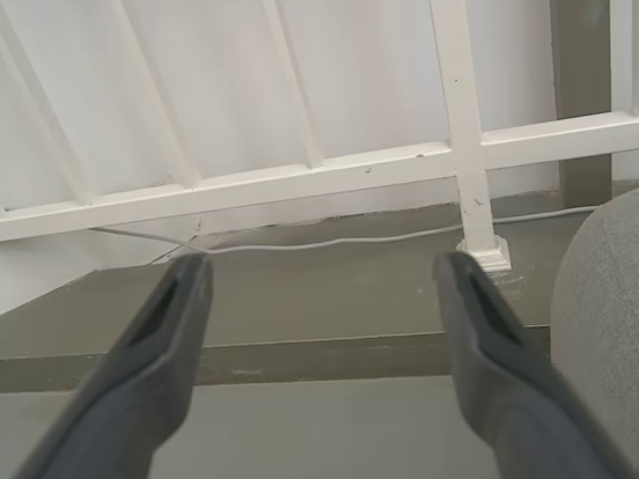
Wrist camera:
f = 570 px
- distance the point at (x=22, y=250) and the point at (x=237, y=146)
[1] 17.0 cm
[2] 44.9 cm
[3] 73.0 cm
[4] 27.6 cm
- 2
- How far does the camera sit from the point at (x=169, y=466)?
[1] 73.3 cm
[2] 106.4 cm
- 1
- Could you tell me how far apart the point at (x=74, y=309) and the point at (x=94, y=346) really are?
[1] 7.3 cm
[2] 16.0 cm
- 2
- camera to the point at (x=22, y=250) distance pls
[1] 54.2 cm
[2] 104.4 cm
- 2
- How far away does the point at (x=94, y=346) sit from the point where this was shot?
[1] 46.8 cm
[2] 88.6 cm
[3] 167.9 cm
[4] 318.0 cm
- 2
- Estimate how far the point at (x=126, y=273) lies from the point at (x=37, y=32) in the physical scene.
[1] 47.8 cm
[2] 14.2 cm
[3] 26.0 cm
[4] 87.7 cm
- 1
